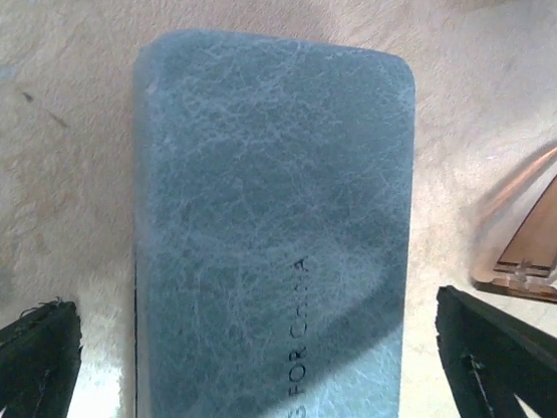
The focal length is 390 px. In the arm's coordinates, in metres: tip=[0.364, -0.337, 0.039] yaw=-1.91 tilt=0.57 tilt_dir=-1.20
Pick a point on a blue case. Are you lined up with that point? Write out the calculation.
Blue case: pixel (268, 227)
Where the gripper would land: (254, 317)
Offset right in the picture ≈ -0.002 m
Offset up in the picture ≈ 0.025 m
Picture right, in the arm's axes = (cos(yaw), sin(yaw)) = (cos(-1.91), sin(-1.91)) = (-0.333, -0.943)
Picture up, in the arm's axes = (-sin(yaw), cos(yaw)) = (0.943, -0.333)
Move = offset right × picture right + offset up × picture up = -0.002 × (-0.333, -0.943) + 0.025 × (0.943, -0.333) = (0.024, -0.006) m
New position = tip + move = (0.364, -0.337) + (0.024, -0.006) = (0.388, -0.343) m
Distance to move = √(0.024² + (-0.006)²) = 0.025 m
Lined up (within 0.02 m)? 0.025 ≥ 0.02, so no
